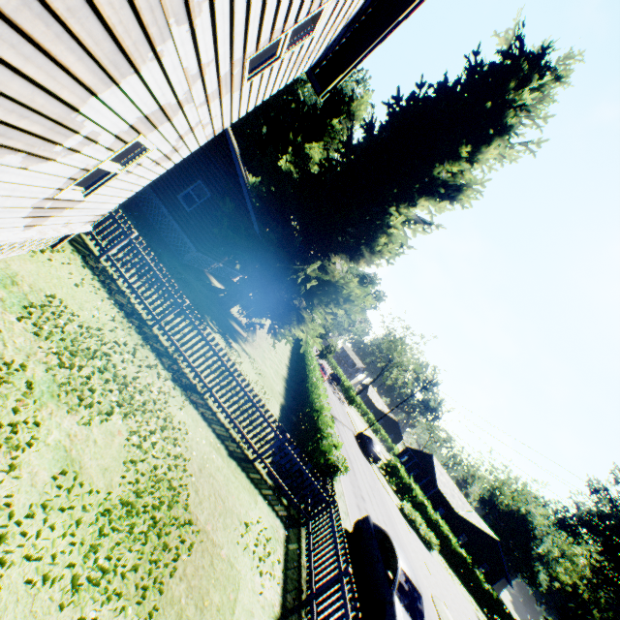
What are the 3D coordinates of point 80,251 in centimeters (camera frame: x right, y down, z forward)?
(-617, -158, 835)

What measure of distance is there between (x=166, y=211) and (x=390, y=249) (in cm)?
1265

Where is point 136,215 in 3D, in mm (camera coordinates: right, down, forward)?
(-8598, -4670, 15328)

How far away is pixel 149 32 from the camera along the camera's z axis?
8.95ft

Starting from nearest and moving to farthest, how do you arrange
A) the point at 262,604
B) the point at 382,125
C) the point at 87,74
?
the point at 87,74, the point at 262,604, the point at 382,125

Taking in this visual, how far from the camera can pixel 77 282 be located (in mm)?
7309

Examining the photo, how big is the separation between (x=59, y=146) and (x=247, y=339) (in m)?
15.0

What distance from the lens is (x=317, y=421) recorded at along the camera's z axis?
45.0ft

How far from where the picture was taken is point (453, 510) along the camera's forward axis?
42344 millimetres

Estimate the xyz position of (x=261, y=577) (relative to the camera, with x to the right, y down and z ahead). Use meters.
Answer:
(-0.99, 5.42, 6.28)

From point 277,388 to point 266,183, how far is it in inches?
450

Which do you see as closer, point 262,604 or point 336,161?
point 262,604

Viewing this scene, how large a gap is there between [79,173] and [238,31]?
2.89 meters

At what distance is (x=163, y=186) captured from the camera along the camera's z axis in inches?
675

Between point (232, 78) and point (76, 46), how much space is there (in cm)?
315

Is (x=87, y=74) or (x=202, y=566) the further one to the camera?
(x=202, y=566)

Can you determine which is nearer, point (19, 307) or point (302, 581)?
point (19, 307)

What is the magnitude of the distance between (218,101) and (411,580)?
14.1 meters

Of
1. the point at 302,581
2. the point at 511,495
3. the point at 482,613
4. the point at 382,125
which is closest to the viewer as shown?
the point at 302,581

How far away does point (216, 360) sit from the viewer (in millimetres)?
9273

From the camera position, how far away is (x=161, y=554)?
4574 millimetres

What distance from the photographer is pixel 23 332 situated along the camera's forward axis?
16.6 feet

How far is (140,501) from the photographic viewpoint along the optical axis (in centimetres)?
495
